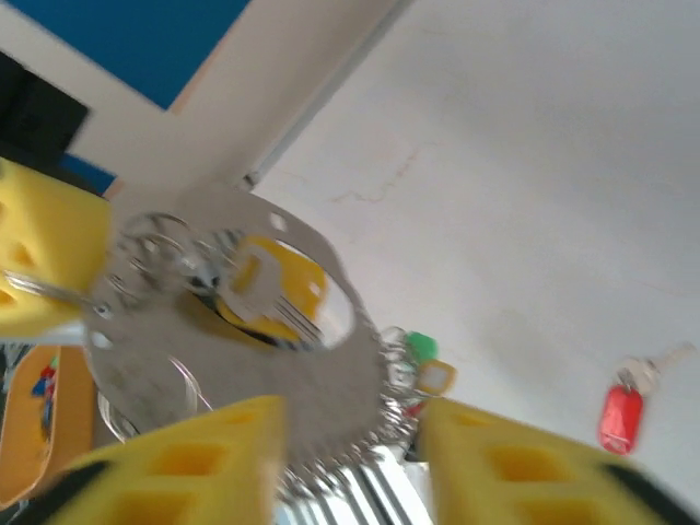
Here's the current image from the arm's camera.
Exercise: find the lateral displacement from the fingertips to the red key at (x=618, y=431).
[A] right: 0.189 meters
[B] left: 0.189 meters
A
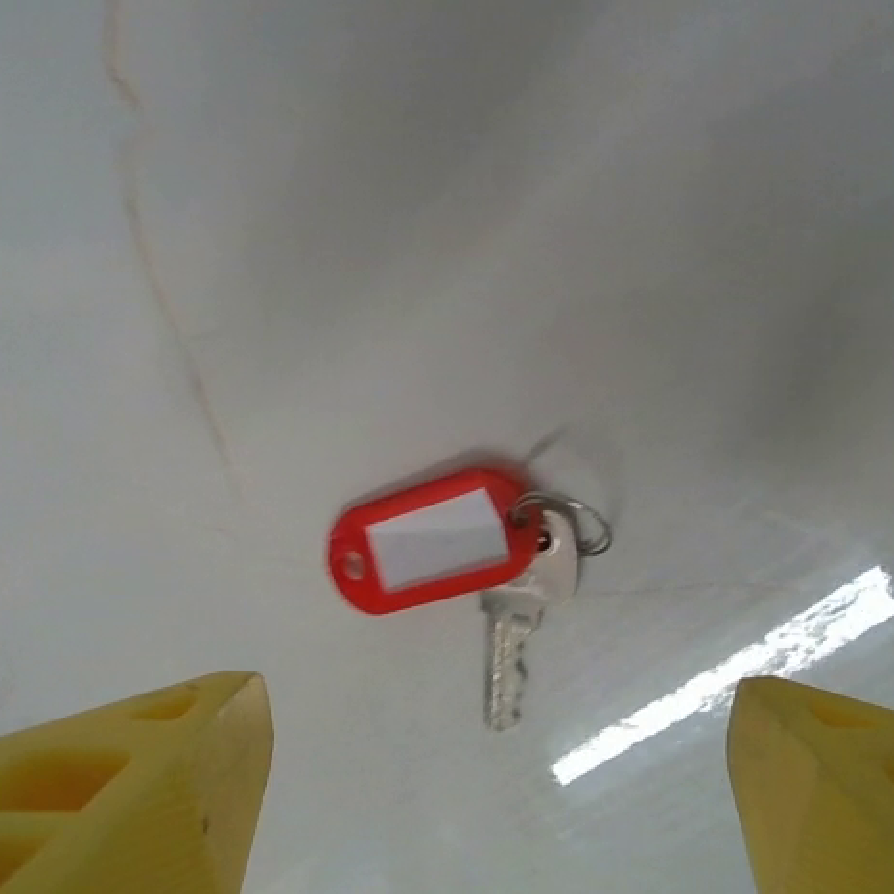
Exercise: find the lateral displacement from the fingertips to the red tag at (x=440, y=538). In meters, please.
left: 0.011 meters
